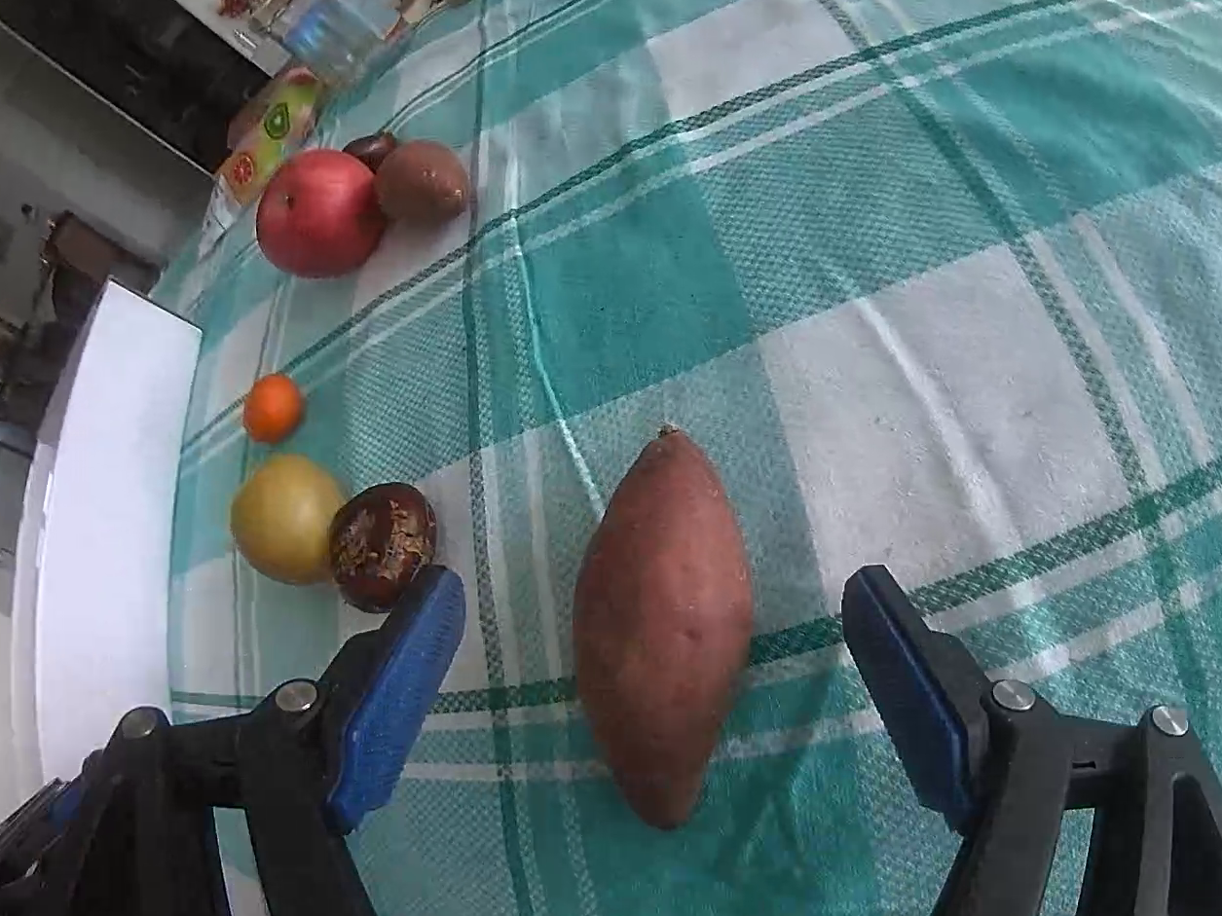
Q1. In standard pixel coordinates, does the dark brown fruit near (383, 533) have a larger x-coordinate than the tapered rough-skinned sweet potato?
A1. no

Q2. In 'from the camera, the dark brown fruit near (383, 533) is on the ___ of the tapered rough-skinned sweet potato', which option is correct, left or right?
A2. left

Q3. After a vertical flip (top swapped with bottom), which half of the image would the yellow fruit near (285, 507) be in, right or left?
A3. left

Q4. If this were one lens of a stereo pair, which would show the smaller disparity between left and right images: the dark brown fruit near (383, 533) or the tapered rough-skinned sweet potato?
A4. the dark brown fruit

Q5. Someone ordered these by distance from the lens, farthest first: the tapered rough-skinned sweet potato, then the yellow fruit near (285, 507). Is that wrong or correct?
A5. wrong

